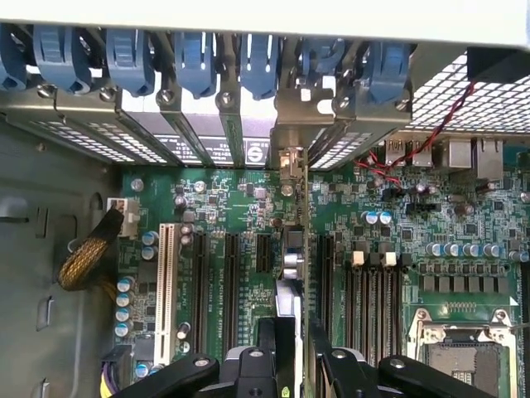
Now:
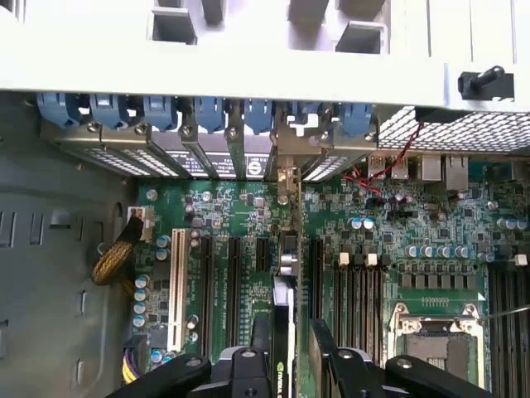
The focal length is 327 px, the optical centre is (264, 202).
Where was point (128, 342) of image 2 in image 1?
[109, 354]
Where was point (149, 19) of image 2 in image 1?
out of view
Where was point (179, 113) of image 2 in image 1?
[157, 73]
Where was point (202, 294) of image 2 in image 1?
[194, 299]
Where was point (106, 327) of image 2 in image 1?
[81, 338]
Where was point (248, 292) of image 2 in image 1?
[248, 296]
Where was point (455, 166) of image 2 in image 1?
[488, 151]
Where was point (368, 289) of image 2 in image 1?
[384, 293]
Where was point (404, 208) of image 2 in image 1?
[426, 200]
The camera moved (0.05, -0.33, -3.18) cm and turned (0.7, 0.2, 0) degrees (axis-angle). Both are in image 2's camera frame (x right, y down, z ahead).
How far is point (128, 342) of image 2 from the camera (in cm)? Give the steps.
Match in image 1: (109, 354)
Lens distortion: small
With the camera's turn undone = (109, 354) rotated by (-0.7, -0.2, 0) degrees = (107, 359)
Disparity in x = 107 - 128 = -21 px
Pixels from centre = 107 - 264 = -157 px
Depth = (focal length × move right - pixels from centre × move ahead) / disparity = (327 × 0.05 - (-157) × (-3.18)) / (-21) = (16.35 - 499.26) / (-21) = -482.91 / (-21) = 23.0 cm
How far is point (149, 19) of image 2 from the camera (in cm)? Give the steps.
Match in image 1: out of view, so can't triangulate
Depth ≈ 23.6 cm
